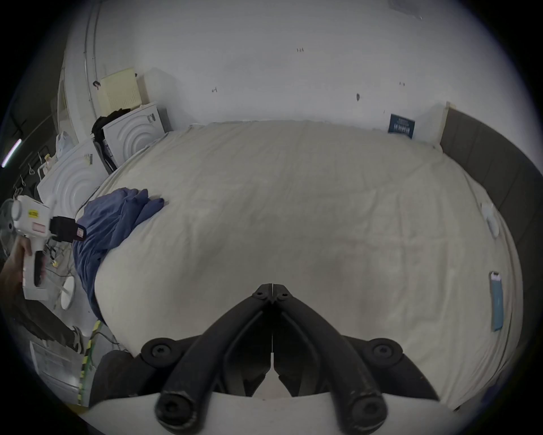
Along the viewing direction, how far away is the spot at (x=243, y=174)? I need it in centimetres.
Roughly 37.9 centimetres.
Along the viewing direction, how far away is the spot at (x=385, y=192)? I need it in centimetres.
Roughly 28.7 centimetres.
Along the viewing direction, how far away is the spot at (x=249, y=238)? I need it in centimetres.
Roughly 24.6 centimetres.
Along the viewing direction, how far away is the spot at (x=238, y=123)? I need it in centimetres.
Roughly 83.5 centimetres.
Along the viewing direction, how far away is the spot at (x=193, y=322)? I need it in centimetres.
Roughly 16.2 centimetres.
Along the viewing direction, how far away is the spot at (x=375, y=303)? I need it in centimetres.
Roughly 15.5 centimetres.
